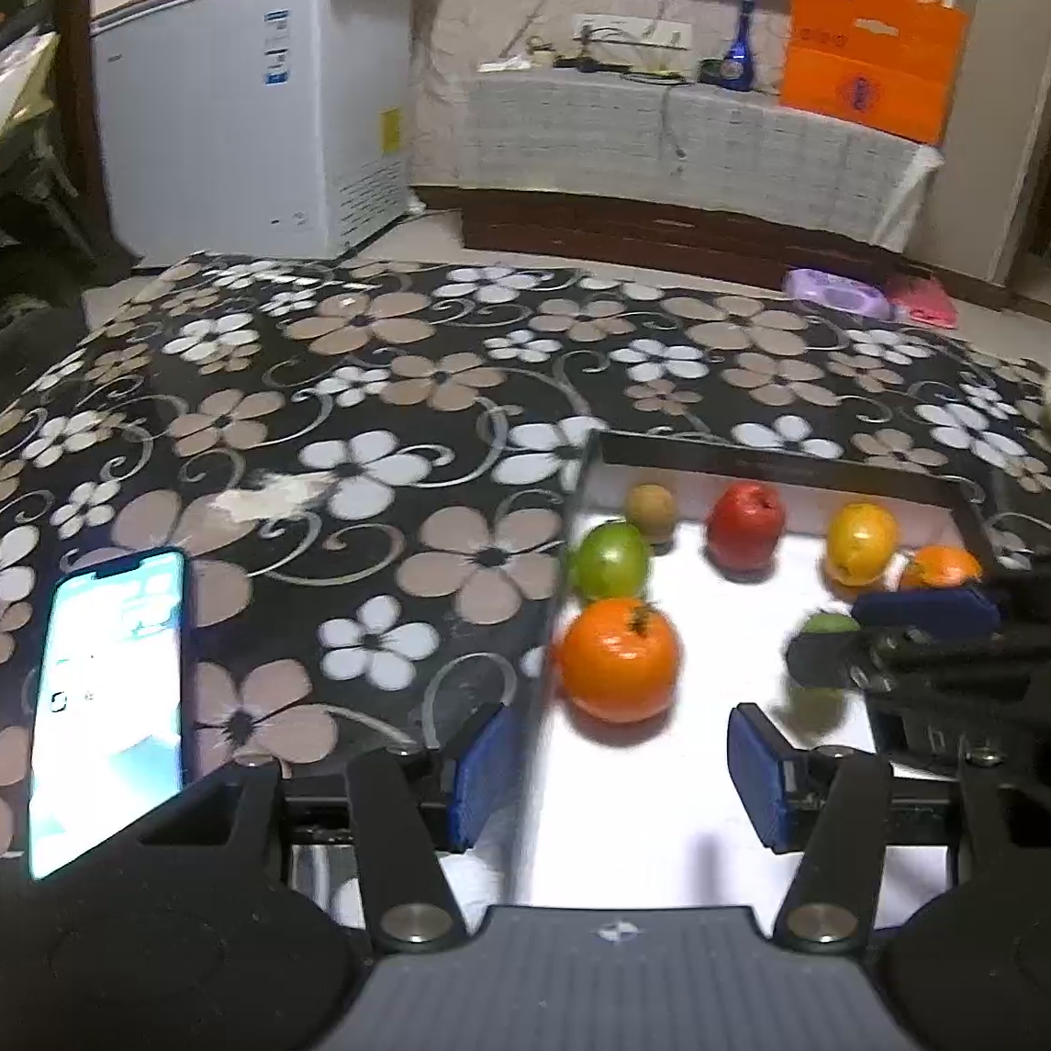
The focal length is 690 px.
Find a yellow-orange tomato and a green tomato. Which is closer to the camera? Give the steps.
Yellow-orange tomato: pixel (620, 651), depth ~ 21.2 cm
Green tomato: pixel (609, 564), depth ~ 25.1 cm
Compare the depths: 21.2 < 25.1
Closer: yellow-orange tomato
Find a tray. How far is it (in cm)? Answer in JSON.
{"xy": [630, 817], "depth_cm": 20.6}
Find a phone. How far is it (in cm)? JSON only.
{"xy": [109, 730], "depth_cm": 19.0}
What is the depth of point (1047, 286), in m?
2.303
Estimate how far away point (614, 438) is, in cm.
28.7
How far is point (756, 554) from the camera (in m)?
0.276
